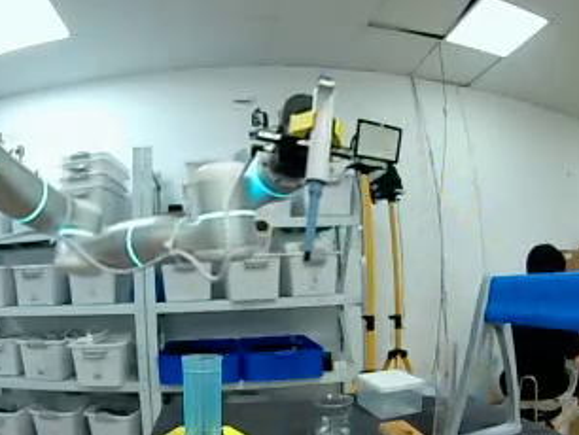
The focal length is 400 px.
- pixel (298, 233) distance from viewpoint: 249.4 cm
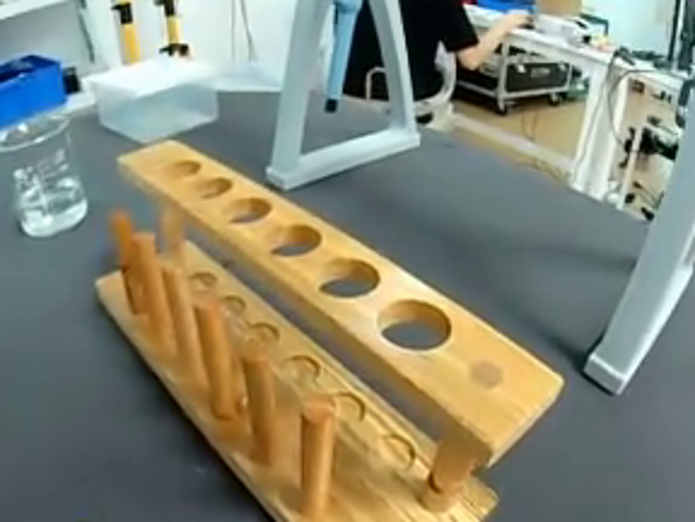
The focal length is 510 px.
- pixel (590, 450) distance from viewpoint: 21.1 cm
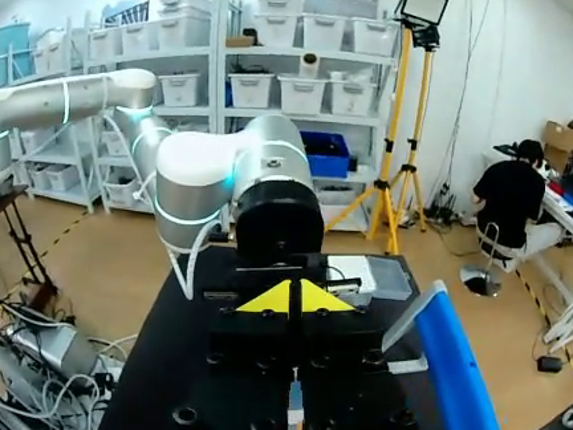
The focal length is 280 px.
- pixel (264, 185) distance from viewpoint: 21.0 cm
